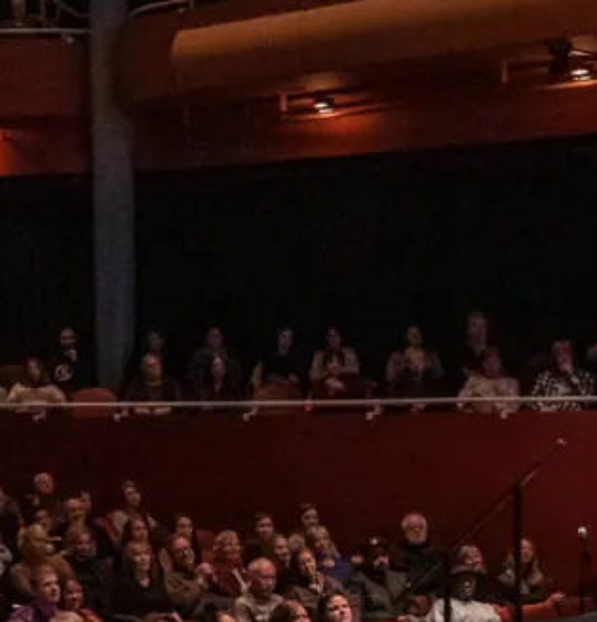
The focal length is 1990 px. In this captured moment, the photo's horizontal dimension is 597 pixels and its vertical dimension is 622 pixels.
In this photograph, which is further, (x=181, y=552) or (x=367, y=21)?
(x=367, y=21)

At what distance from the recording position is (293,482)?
12398 millimetres

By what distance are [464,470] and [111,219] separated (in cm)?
492

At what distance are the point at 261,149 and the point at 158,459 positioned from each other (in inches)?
157

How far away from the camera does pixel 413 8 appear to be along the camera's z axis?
13.1 m

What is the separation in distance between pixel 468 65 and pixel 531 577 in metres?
4.46

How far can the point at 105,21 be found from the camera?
15.6 metres

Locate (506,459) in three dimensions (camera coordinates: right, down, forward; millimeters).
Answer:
(1238, 882, 11807)

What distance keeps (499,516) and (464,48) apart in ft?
10.2

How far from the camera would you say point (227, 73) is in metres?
14.3

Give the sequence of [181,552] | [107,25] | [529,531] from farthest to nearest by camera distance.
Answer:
[107,25] > [529,531] > [181,552]

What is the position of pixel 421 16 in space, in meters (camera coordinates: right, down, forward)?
(0.80, -1.93, 13.10)

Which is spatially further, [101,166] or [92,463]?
[101,166]

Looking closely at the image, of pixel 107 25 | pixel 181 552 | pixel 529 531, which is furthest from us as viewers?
pixel 107 25

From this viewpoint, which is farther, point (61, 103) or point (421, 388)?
point (61, 103)

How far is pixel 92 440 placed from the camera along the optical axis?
13004 mm

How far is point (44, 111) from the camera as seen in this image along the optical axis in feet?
51.7

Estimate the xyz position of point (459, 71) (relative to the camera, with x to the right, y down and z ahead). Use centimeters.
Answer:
(113, -169, 1411)

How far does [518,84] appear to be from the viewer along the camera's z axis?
571 inches

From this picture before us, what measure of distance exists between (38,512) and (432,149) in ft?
18.9

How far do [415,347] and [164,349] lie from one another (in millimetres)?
2061

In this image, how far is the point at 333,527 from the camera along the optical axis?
40.6 ft

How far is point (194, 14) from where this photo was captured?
14638 millimetres
